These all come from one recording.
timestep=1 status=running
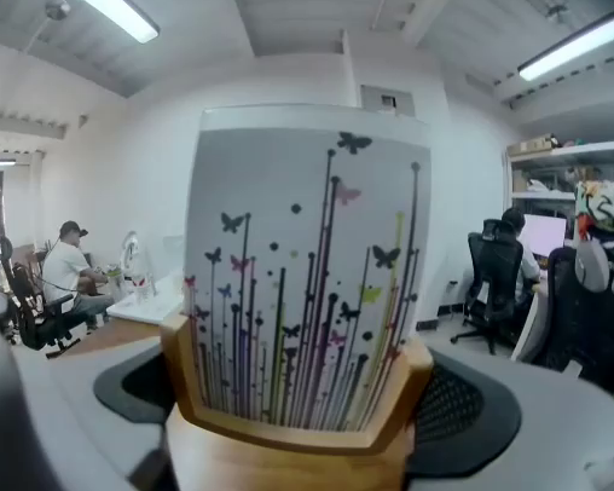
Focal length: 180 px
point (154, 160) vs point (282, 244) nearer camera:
point (282, 244)
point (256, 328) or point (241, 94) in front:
point (256, 328)
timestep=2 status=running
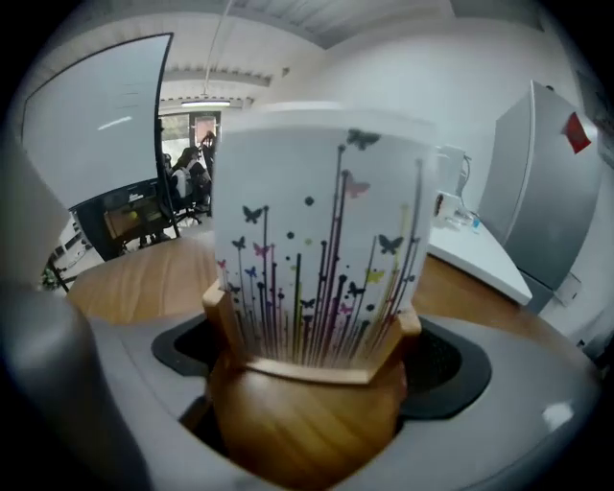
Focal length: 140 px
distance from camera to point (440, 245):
22.5 centimetres
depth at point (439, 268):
20.6 centimetres
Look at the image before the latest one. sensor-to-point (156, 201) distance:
157.7 centimetres
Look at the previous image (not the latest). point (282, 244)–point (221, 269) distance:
3.1 centimetres
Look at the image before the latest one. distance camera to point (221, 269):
7.9 centimetres
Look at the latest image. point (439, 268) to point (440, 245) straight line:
4.9 centimetres
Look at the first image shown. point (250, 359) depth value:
8.4 centimetres
